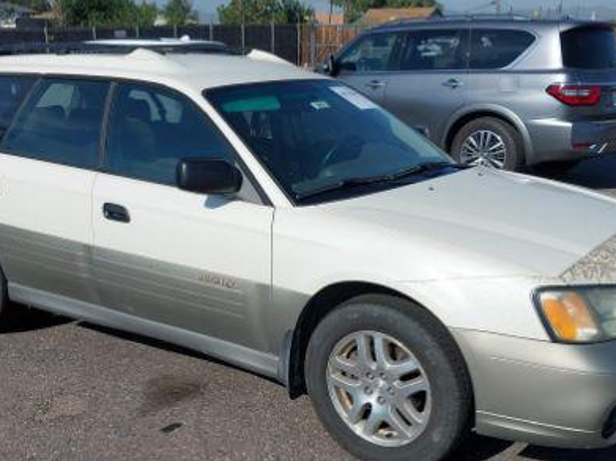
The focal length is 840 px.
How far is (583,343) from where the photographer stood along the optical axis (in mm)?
3015

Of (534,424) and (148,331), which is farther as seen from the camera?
(148,331)

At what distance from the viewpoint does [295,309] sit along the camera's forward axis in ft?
11.7

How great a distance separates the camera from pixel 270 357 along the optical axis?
372cm

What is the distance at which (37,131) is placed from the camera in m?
4.65

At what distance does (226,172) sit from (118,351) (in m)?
1.61

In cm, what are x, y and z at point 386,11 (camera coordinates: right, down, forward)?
(665, -1854, 7203)

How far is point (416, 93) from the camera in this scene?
31.4 feet

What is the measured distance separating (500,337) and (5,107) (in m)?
3.25

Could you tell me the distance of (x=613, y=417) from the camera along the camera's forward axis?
3.09m

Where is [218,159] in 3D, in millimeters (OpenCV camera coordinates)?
(-394, -310, 3682)

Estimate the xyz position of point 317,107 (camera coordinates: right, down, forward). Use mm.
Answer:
(49, -646, 4449)

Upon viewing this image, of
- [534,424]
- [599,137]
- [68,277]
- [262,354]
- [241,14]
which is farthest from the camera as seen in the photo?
[241,14]

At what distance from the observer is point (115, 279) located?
419 centimetres

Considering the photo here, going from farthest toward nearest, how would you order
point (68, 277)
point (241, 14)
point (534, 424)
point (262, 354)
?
point (241, 14) > point (68, 277) > point (262, 354) > point (534, 424)

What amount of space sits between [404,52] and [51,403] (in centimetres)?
695

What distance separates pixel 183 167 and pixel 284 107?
2.90ft

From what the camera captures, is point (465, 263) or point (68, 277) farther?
point (68, 277)

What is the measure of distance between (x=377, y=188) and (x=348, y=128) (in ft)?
2.02

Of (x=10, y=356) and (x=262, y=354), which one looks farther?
(x=10, y=356)

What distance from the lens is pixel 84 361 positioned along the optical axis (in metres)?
4.62

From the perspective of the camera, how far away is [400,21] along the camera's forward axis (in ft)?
34.1

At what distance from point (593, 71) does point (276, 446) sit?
22.0ft
